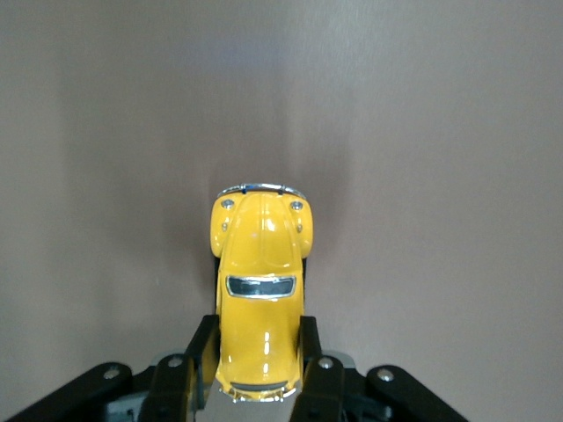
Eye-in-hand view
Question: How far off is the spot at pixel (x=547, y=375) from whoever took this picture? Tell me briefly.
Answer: Estimated at 0.188 m.

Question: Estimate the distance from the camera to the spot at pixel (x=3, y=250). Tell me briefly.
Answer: Close to 0.168 m.

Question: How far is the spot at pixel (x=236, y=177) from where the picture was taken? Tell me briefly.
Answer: Roughly 0.165 m.

